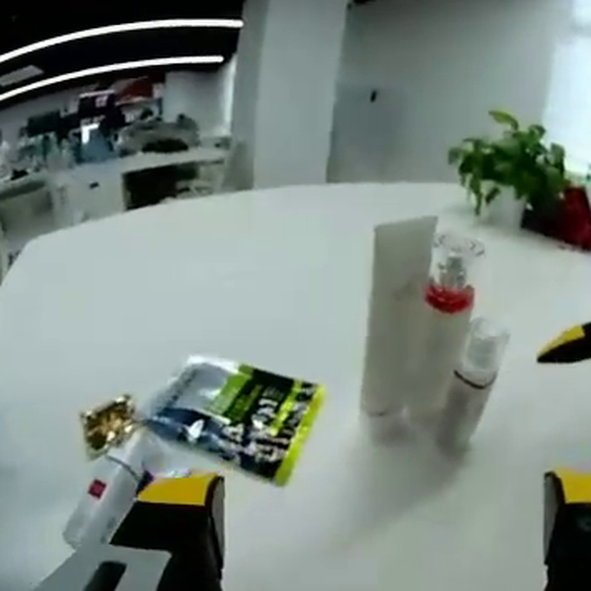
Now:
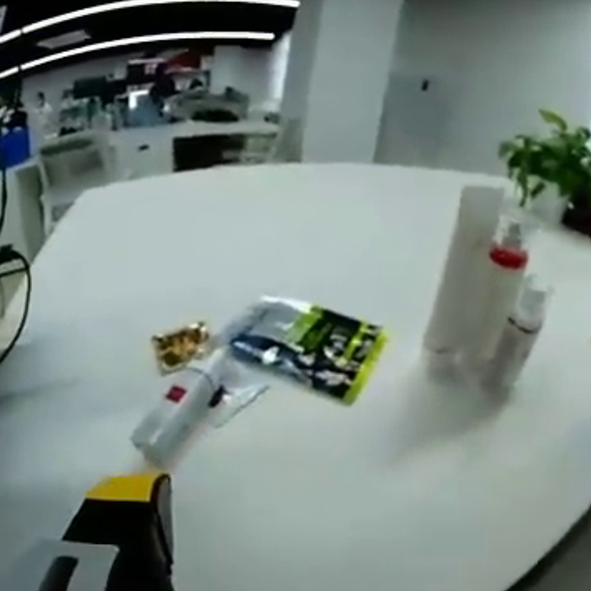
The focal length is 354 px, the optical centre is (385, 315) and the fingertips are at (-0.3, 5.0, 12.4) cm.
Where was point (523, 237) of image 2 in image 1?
[466, 271]
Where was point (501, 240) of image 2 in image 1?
[439, 278]
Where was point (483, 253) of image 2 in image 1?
[417, 300]
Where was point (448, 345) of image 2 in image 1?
[388, 406]
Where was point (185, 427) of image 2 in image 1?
[112, 521]
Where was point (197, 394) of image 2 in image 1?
[118, 486]
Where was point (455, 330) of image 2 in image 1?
[394, 388]
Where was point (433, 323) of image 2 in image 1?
[367, 384]
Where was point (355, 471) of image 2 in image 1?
[292, 562]
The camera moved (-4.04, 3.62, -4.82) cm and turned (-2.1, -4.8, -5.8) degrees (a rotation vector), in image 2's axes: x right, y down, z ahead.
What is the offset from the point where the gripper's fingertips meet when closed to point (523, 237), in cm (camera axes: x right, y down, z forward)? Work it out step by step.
In image 1: (466, 271)
Lens distortion: too large to triangulate
Depth by eye ~ 30.6 cm
Right of the camera ~ 12.8 cm
Down from the camera ~ -7.3 cm
Offset = (right, down, depth) - fingertips = (12.8, -7.3, 30.6) - (-0.3, 5.0, 12.4) = (13.1, -12.3, 18.2) cm
If I closed now, would that point be between the fingertips? no
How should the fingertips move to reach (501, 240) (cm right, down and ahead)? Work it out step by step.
In image 1: (439, 278)
Lens distortion: too large to triangulate
Depth by eye ~ 31.1 cm
Right of the camera ~ 10.8 cm
Down from the camera ~ -7.0 cm
Offset = (right, down, depth) - fingertips = (10.8, -7.0, 31.1) - (-0.3, 5.0, 12.4) = (11.1, -12.0, 18.7) cm
If I closed now, would that point be between the fingertips? no
